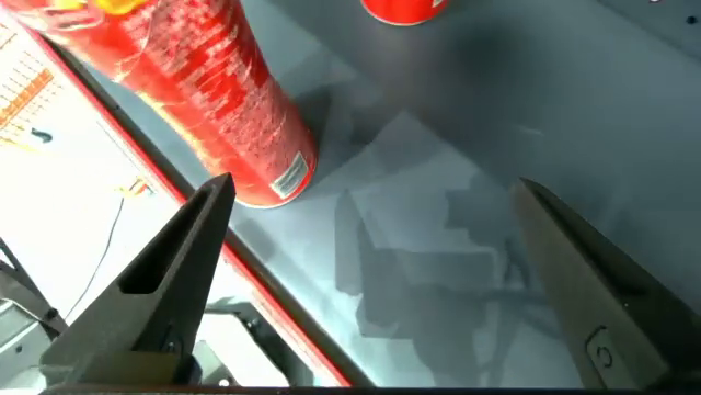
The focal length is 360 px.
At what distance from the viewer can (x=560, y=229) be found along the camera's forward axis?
0.313 feet

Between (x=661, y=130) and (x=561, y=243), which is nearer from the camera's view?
(x=561, y=243)

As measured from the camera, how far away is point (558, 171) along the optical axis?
229 millimetres

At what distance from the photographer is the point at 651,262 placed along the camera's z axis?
209 mm

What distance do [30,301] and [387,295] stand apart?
1.241 feet

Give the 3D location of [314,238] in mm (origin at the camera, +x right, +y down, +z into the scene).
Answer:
(-22, 26, 229)

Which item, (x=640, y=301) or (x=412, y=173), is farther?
(x=412, y=173)

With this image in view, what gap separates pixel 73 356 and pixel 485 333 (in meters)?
0.195

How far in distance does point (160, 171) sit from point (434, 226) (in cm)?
19.2

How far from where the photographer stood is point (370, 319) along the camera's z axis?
0.211 m

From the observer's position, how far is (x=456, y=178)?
0.233 meters

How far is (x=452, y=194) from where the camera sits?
23.0cm

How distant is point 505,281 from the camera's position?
21.2 cm

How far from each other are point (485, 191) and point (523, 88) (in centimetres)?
8.1

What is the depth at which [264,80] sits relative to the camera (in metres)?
0.173

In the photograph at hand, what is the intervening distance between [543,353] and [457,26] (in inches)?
8.86

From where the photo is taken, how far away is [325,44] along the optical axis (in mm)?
271

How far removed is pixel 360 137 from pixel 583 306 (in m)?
0.181

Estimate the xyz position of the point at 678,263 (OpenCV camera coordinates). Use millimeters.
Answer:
(191, 38, 208)

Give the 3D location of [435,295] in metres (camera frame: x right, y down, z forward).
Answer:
(0.051, 0.058, 0.213)

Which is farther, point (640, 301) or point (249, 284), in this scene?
point (249, 284)
